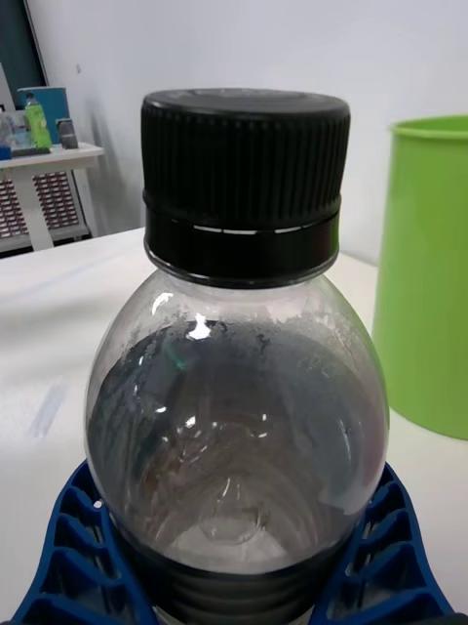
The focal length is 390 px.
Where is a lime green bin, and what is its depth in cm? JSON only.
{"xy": [421, 307], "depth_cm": 27.2}
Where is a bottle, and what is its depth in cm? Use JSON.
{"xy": [39, 131], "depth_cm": 150.2}
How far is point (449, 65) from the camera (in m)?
0.43
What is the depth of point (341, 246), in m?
0.66
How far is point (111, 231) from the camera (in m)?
2.33
